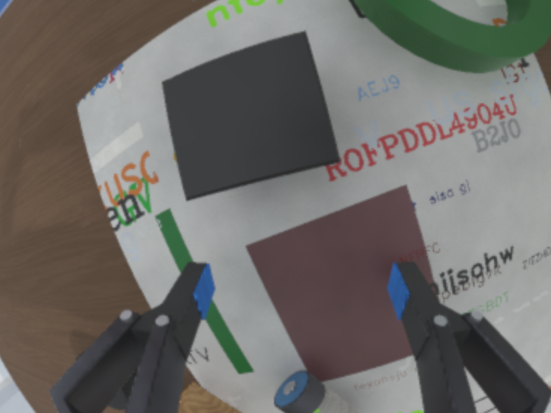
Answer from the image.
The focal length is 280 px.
Query: What's the depth to the block @ column 249, row 117?
Result: 78 millimetres.
Query: The roll of tape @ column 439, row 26 — how far ahead of the fingertips along the approach axis?
Result: 13 millimetres.
Query: Compute the x-y correction (end-effector frame, no approach) needed to point the gripper at the roll of tape.
Result: 51 millimetres right, 103 millimetres up.
Query: Give me the side offset to the block @ column 249, row 117, measured from the fingertips.
Result: 16 millimetres left.
Query: How do I get my jaws over to the battery? Need all three directions.
Result: 10 millimetres right, 62 millimetres down, 33 millimetres back.
